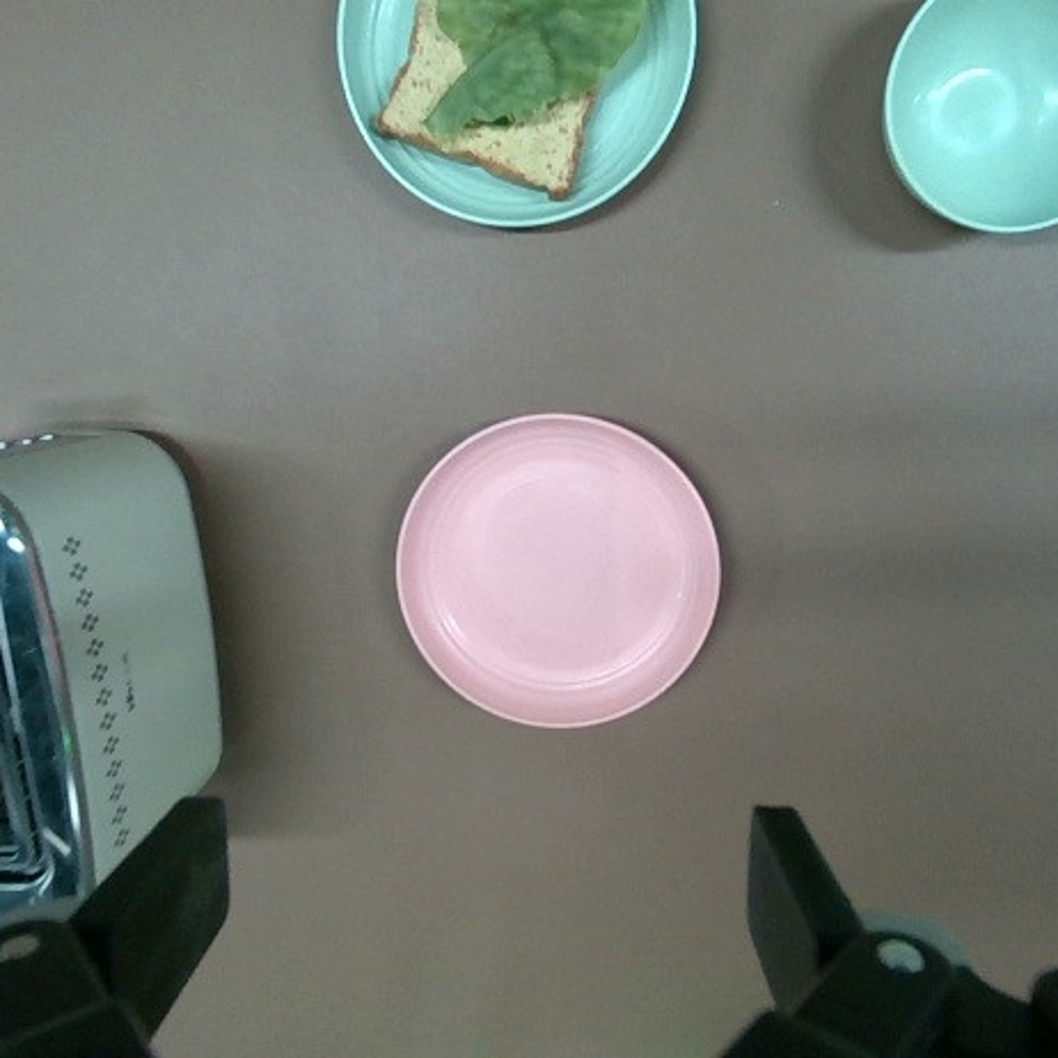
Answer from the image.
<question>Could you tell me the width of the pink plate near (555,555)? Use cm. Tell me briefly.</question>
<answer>Just about 20.0 centimeters.</answer>
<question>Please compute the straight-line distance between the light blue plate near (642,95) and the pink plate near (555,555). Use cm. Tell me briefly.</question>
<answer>Around 27.5 centimeters.</answer>
